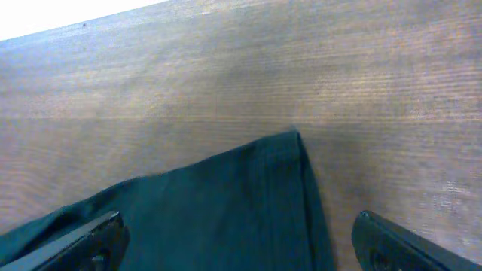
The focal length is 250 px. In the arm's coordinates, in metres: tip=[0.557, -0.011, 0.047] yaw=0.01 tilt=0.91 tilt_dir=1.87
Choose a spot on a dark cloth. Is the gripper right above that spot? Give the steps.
Dark cloth: at (221, 214)
Spot straight below the gripper: (269, 232)
Offset right in the image ≈ -0.031 m
Offset up in the image ≈ 0.010 m
Image right, in the arm's axes = (cos(yaw), sin(yaw)) = (cos(0.01), sin(0.01)) = (1.000, 0.010)
Image up, in the arm's axes = (-sin(yaw), cos(yaw)) = (-0.010, 1.000)
Move = offset right · image right + offset up · image up = -0.031 · (1.000, 0.010) + 0.010 · (-0.010, 1.000) = (-0.031, 0.010) m
New position = tip + move = (0.557, -0.011) + (-0.031, 0.010) = (0.526, -0.001) m
Length of the move = √((-0.031)² + 0.010²) = 0.033 m
Lined up (within 0.02 m)? 0.033 ≥ 0.02, so no
